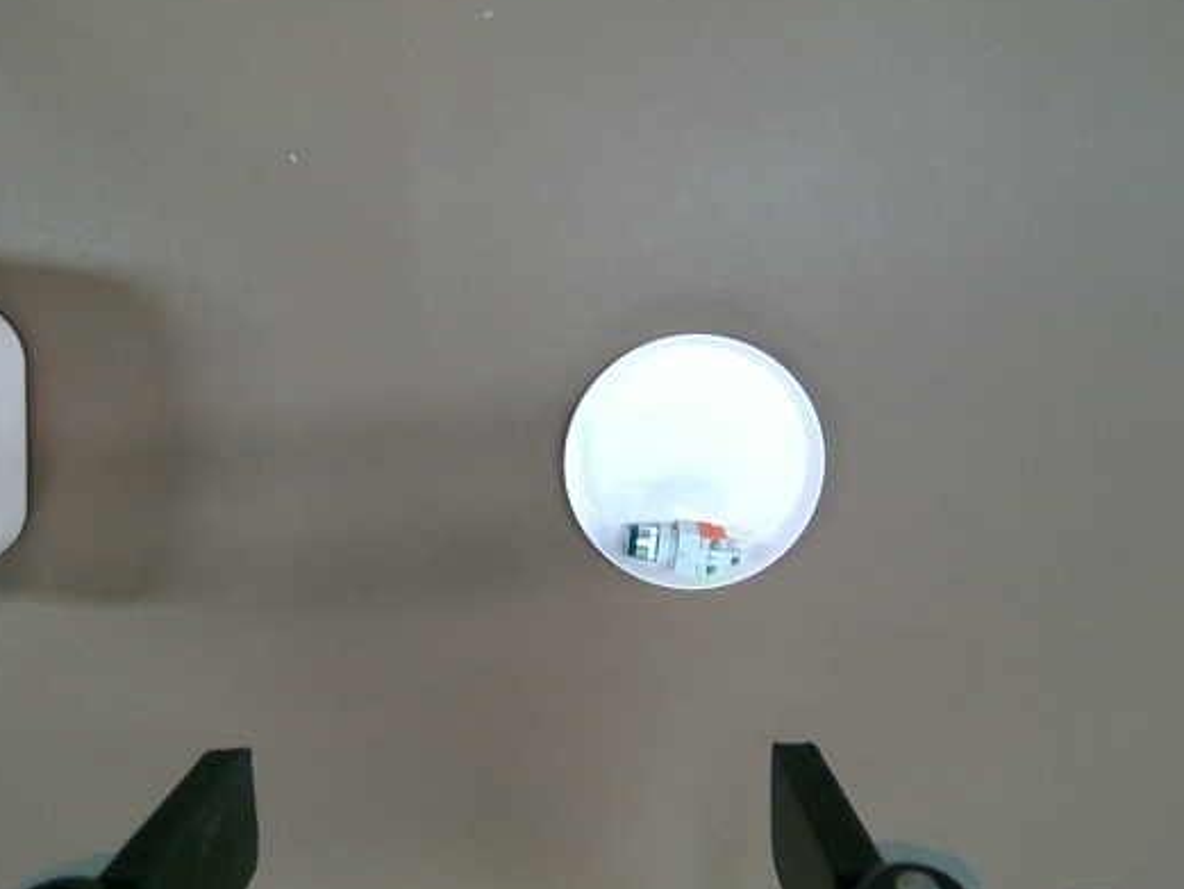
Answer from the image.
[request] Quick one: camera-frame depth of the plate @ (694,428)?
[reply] 24.9 in
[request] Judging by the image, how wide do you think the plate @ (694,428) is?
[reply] 7.3 in
